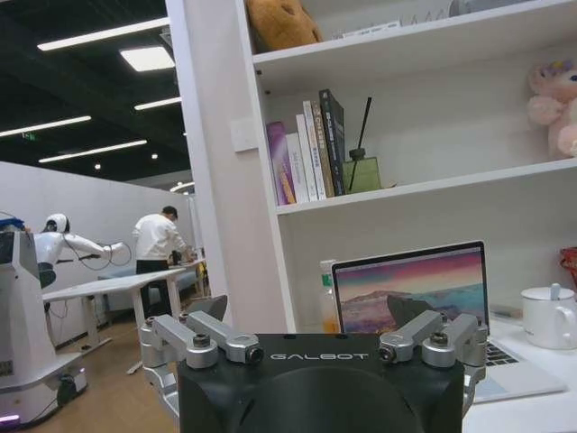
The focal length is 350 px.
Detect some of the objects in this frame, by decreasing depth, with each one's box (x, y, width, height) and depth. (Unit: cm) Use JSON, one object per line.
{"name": "white table", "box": [42, 267, 145, 106], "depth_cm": 323.0}
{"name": "white robot", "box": [0, 214, 127, 216], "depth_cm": 230.9}
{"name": "red object", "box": [560, 247, 17, 44], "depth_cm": 90.9}
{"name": "green reed diffuser", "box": [343, 97, 39, 97], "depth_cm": 88.9}
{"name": "pink plush toy", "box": [528, 60, 49, 99], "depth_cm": 86.1}
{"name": "book", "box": [267, 122, 29, 83], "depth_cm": 85.3}
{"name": "book", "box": [319, 89, 26, 107], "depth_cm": 85.1}
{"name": "book", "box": [286, 133, 23, 70], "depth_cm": 84.8}
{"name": "book", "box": [342, 21, 59, 17], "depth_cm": 84.7}
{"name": "book", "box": [296, 114, 22, 87], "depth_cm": 84.2}
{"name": "book", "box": [303, 101, 23, 99], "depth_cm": 83.8}
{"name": "book", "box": [311, 101, 23, 97], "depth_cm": 83.7}
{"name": "clear plastic bottle", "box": [320, 260, 20, 73], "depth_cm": 81.9}
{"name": "brown plush toy", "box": [247, 0, 75, 50], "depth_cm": 78.9}
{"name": "silver laptop", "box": [333, 241, 233, 162], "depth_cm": 70.0}
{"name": "white mug", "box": [521, 284, 56, 65], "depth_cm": 63.7}
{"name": "white table", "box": [463, 318, 114, 115], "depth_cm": 46.8}

